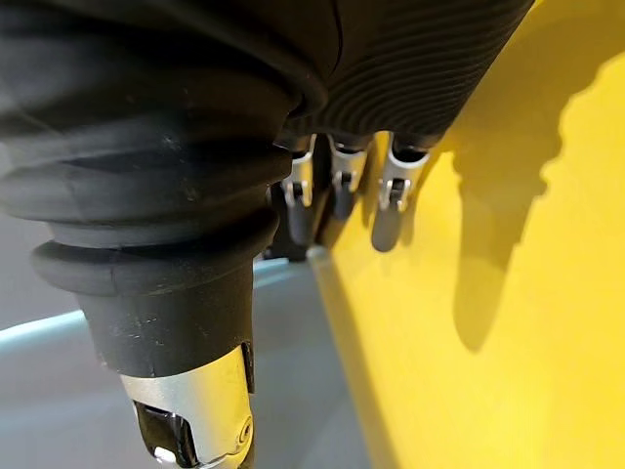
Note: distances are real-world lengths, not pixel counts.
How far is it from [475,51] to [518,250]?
0.097 m

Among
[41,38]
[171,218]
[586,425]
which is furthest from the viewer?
[586,425]

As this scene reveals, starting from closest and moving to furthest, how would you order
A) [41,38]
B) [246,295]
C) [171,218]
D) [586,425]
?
[41,38], [171,218], [246,295], [586,425]

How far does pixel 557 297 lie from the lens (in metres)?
0.120

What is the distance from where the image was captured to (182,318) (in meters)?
0.070

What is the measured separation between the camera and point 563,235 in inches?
4.49

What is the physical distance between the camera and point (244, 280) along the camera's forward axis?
0.250 feet

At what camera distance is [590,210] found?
0.341 feet

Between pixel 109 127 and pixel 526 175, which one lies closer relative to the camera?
pixel 109 127

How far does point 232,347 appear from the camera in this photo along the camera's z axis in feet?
0.275

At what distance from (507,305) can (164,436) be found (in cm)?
15.1

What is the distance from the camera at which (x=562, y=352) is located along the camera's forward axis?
12.2 centimetres

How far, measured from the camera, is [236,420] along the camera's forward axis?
9.1 centimetres

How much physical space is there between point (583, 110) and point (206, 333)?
0.462ft

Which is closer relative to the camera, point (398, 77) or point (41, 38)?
point (41, 38)

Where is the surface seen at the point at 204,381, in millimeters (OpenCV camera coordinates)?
(-27, 37, 81)

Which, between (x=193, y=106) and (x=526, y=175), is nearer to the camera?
(x=193, y=106)

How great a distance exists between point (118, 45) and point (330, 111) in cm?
6.1

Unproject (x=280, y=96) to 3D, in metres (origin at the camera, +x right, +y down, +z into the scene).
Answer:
(-0.005, -0.032, 0.063)

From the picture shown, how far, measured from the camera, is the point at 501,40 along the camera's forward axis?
2.80 inches

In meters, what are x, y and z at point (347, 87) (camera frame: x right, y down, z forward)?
(0.012, -0.043, 0.080)

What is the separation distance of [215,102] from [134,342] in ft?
0.188

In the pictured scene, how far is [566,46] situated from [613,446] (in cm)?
14.7
